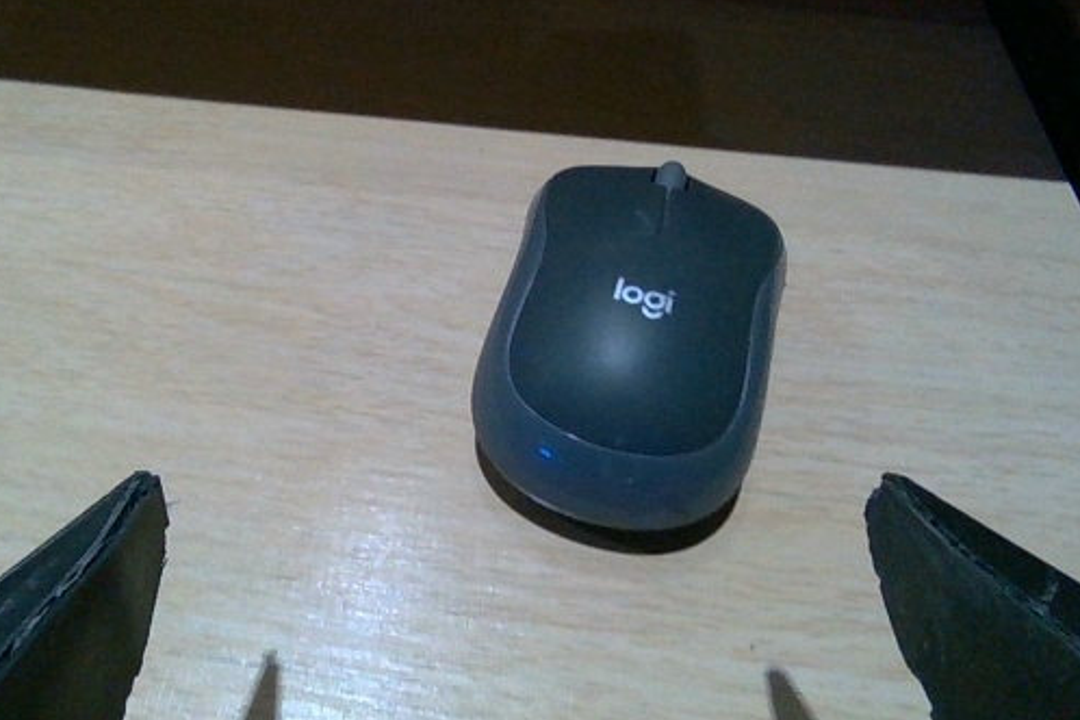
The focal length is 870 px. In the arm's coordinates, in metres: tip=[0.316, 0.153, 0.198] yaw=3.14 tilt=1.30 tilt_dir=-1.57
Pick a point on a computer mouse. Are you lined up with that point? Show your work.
Computer mouse: pixel (619, 391)
Where the gripper would land if it went straight down: (482, 718)
Error right in the picture ≈ 0.025 m
Error up in the picture ≈ 0.045 m
Picture right, in the arm's axes = (cos(yaw), sin(yaw)) = (cos(3.14), sin(3.14)) = (-1.000, 0.002)
Picture up, in the arm's axes = (-sin(yaw), cos(yaw)) = (-0.002, -1.000)
Move = error right × picture right + error up × picture up = 0.025 × (-1.000, 0.002) + 0.045 × (-0.002, -1.000) = (-0.025, -0.045) m
Target = tip + move = (0.316, 0.153) + (-0.025, -0.045) = (0.291, 0.108) m
Length of the move = √((-0.025)² + (-0.045)²) = 0.051 m
Lined up (within 0.02 m)? 0.051 ≥ 0.02, so no
